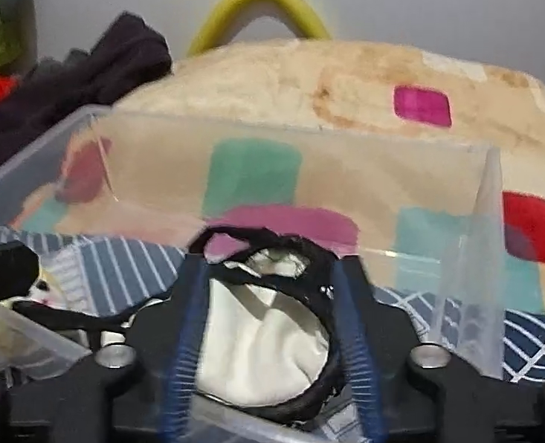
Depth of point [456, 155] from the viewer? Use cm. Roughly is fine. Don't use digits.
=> Twenty-one centimetres
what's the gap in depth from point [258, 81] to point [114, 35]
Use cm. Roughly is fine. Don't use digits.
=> Seventeen centimetres
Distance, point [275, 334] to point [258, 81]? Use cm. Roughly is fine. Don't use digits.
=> Forty-nine centimetres
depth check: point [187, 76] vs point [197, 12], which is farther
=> Point [197, 12]
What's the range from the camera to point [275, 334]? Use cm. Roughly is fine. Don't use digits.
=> Twenty centimetres
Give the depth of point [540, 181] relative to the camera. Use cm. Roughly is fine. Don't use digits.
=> Fifty centimetres
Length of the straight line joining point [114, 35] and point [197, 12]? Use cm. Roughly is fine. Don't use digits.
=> Seventy-one centimetres
